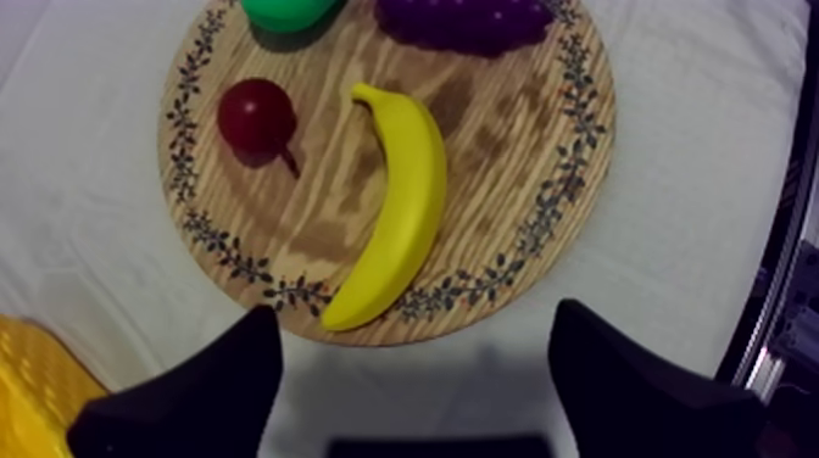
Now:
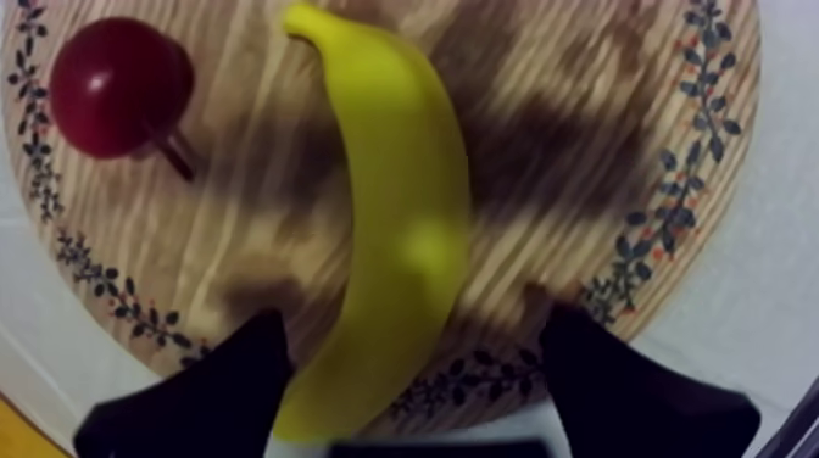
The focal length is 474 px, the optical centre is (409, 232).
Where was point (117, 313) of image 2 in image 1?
[222, 262]
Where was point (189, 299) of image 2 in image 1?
[277, 250]
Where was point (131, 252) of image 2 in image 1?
[241, 222]
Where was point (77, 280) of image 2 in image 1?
[195, 241]
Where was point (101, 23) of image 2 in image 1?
[254, 79]
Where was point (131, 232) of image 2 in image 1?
[244, 209]
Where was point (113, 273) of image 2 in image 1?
[225, 235]
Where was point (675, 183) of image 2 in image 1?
[568, 163]
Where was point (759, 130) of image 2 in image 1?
[620, 131]
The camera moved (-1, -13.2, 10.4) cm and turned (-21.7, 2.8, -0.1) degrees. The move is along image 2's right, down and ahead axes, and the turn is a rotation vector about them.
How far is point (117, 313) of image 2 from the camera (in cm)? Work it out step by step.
In image 1: (222, 262)
Lens distortion: too large to triangulate
Depth: about 18.4 cm
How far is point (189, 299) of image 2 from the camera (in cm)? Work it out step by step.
In image 1: (277, 250)
Lens distortion: too large to triangulate
Depth: about 18.4 cm
